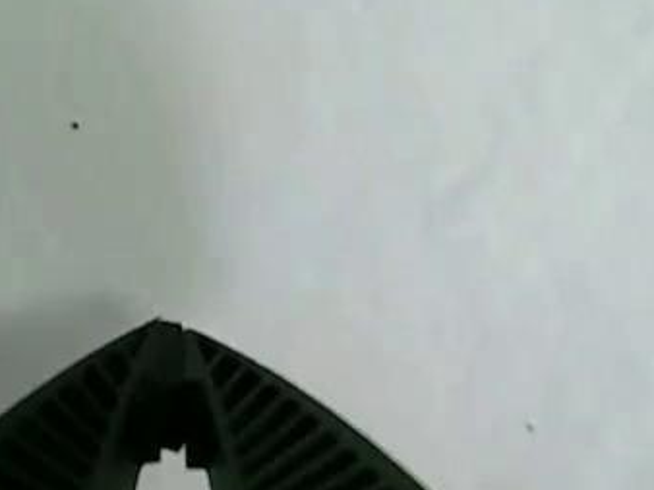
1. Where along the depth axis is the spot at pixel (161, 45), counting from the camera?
Its depth is about 11.9 cm.
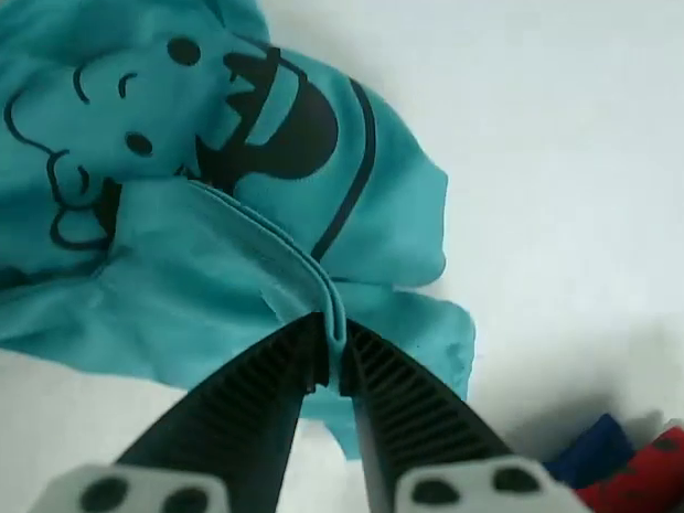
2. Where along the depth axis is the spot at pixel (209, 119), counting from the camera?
Its depth is about 20.6 cm.
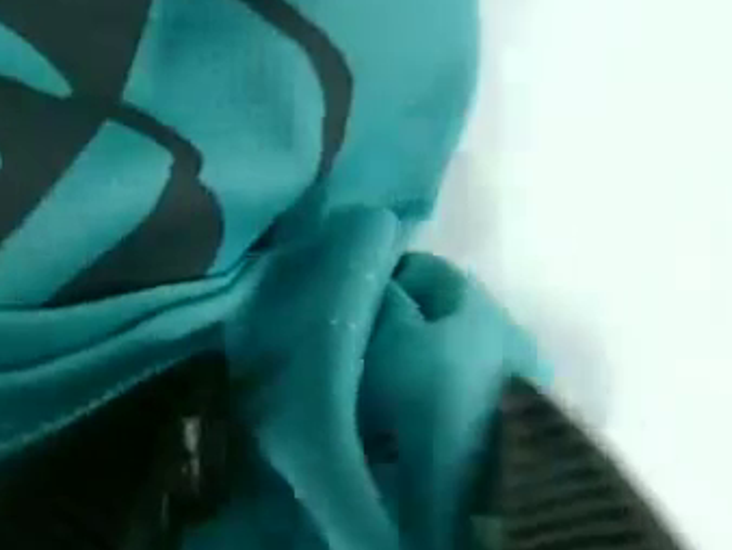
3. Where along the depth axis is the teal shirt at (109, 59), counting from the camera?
Its depth is about 11.6 cm.
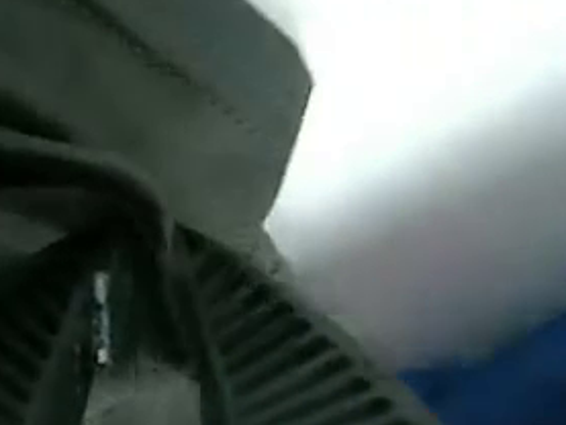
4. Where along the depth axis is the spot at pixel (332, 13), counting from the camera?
Its depth is about 15.2 cm.
